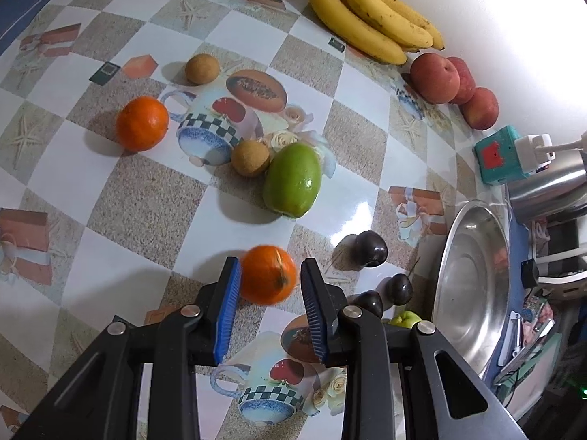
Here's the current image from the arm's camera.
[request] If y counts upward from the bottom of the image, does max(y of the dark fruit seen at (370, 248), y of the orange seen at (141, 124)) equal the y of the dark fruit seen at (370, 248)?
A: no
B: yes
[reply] A: no
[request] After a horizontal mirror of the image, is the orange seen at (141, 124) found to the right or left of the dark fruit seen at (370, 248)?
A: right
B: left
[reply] A: right
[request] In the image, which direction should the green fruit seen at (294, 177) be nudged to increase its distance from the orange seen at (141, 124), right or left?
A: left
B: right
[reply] B: right
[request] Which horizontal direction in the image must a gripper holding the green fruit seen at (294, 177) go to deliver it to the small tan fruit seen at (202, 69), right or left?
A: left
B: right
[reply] A: left
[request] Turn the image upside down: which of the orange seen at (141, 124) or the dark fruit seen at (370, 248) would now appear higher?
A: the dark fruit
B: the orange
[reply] A: the dark fruit
